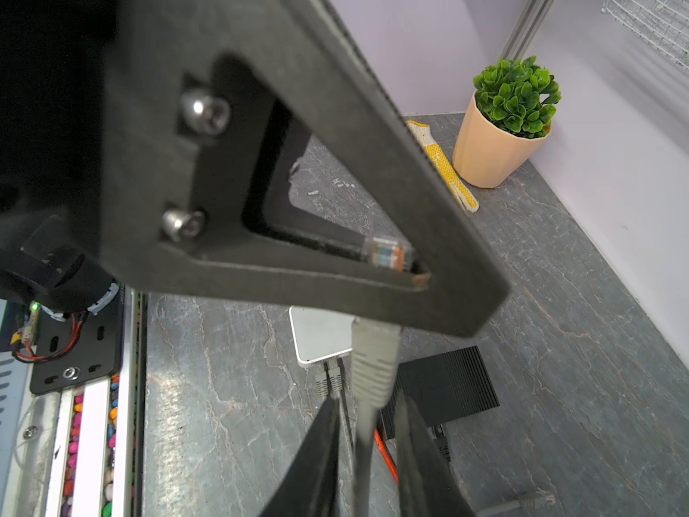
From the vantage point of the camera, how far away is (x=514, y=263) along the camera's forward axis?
455 millimetres

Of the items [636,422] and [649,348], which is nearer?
[636,422]

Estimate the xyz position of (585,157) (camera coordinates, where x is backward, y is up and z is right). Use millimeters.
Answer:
(-509, 178, 456)

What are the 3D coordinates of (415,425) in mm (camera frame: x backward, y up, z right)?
(-74, -40, 18)

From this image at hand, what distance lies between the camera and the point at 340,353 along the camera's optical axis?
340 mm

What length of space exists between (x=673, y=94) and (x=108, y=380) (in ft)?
2.648

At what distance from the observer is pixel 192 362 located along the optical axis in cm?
34.1

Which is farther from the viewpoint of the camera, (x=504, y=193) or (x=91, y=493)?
(x=504, y=193)

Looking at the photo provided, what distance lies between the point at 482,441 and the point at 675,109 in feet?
1.711

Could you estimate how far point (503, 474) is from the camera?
317mm

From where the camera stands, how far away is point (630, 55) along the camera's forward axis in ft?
1.371

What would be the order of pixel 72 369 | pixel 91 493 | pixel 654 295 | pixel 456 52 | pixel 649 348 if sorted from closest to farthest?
pixel 91 493
pixel 72 369
pixel 649 348
pixel 654 295
pixel 456 52

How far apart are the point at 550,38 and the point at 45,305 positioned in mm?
853

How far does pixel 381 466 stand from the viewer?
1.018ft

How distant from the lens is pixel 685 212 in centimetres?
39.3

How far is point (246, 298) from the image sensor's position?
2.56 inches

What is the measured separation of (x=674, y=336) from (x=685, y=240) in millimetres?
142
